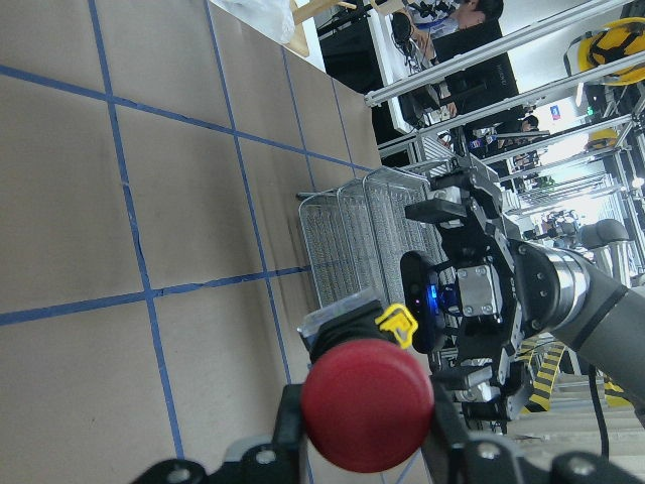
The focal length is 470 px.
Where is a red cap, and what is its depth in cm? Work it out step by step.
Location: (368, 400)
Edge pixels: (301, 405), (432, 405)
Span in the image = 432 − 301 = 131 px
Physical span ≈ 3.7 cm
Depth = focal length × physical span ÷ span in the image = 470 × 3.7 ÷ 131 = 13.3 cm
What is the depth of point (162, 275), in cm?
56.4
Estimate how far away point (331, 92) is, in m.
1.178
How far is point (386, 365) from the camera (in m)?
0.129
